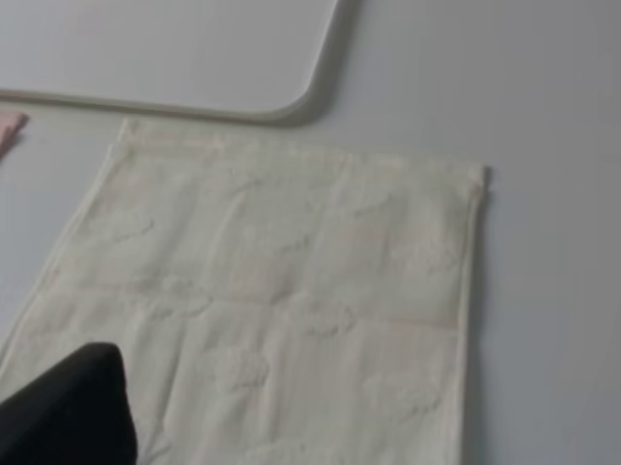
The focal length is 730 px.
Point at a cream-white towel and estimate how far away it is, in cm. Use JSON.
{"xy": [280, 296], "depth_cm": 42.8}
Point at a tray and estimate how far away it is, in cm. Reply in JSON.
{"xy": [183, 3], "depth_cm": 62.1}
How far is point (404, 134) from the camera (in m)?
0.518
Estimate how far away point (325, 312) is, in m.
0.420
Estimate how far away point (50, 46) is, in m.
0.583
